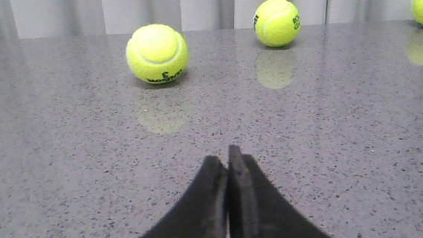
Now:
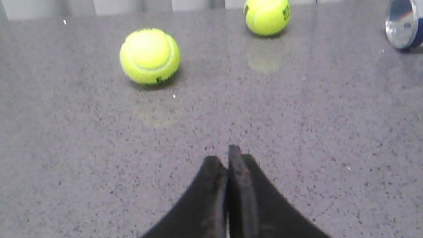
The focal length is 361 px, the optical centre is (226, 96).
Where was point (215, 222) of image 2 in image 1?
on the gripper
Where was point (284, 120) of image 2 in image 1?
[298, 110]
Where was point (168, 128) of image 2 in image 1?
[173, 118]
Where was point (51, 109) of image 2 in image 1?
[50, 104]
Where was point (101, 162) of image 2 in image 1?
[98, 146]
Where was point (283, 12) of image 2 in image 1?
[293, 20]
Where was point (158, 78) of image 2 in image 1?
[164, 73]
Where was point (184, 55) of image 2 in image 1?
[192, 62]
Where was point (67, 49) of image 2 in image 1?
[74, 58]
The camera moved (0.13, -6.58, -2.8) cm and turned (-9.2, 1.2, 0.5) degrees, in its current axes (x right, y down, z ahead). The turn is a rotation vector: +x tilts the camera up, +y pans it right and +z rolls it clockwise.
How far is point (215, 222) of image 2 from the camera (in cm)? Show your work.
In image 1: it moves with the camera, so can't triangulate
Estimated depth: about 7.9 cm
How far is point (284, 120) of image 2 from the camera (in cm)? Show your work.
In image 1: (298, 110)
Lens distortion: small
Corrected for the turn = (298, 110) rotated by (9.2, -1.2, -0.5) degrees = (290, 51)
Shift in y = 51 - 120 = -69 px
Pixels from centre = 51 - 96 = -45 px
Depth = (focal length * move down - pixels from centre * move ahead) / shift = (361 * (-6.58) - (-45) * (-2.8)) / (-69) = (-2375.38 - 126) / (-69) = -2501.38 / (-69) = 36.3 cm
